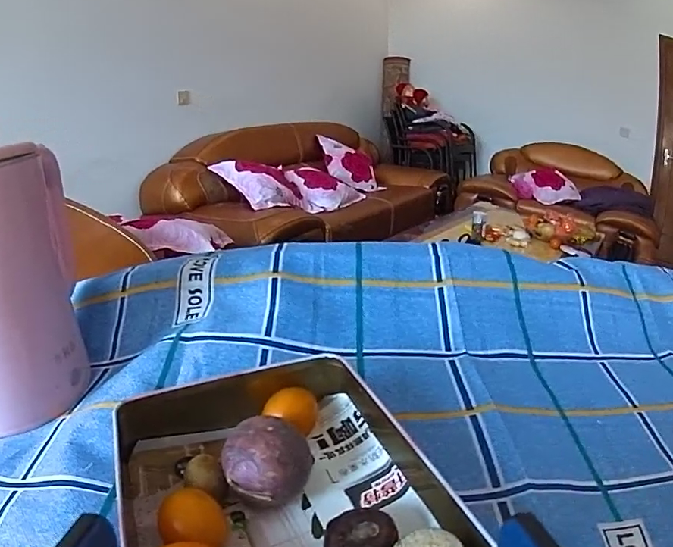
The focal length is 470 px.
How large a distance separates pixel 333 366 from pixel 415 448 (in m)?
0.096

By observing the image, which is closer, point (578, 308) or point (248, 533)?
point (248, 533)

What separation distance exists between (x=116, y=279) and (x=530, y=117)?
163.51 inches

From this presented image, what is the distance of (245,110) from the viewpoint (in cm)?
297.7

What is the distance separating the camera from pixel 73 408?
321 millimetres

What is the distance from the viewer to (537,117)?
376.1 cm

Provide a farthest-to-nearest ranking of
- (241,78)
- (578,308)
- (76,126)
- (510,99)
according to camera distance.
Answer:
(510,99) > (241,78) > (76,126) > (578,308)

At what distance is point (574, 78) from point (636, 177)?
39.46 inches

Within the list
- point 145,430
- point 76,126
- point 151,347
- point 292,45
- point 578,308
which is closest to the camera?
point 145,430

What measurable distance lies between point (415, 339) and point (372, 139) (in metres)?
4.010

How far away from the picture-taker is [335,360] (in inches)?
11.70

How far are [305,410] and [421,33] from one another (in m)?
4.641

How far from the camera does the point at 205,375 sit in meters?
0.344

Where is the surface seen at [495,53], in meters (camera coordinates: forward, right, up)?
(3.801, 1.456, 2.116)

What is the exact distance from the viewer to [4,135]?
1735mm

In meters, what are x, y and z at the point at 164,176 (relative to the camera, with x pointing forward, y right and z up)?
(2.366, -0.904, 0.558)

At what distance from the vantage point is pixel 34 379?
293 mm

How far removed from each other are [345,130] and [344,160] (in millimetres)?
552

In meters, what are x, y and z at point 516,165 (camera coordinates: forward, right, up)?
(3.606, 1.479, 0.958)

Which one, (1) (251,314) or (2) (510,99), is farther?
(2) (510,99)

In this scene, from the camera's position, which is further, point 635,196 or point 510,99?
point 510,99

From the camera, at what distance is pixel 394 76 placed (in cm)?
427.4

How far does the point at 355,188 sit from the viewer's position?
2.959 m
